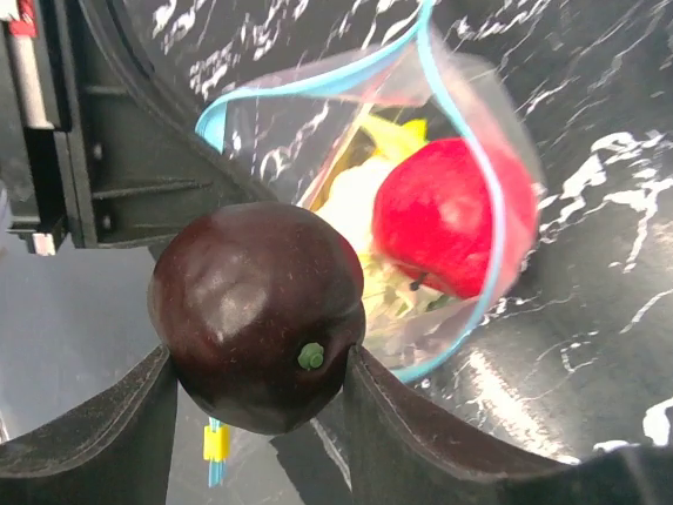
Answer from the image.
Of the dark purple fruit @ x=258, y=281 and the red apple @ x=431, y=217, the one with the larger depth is the red apple.
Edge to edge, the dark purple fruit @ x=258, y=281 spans 5.4 centimetres.
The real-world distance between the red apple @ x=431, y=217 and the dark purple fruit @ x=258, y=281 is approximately 13.9 centimetres.
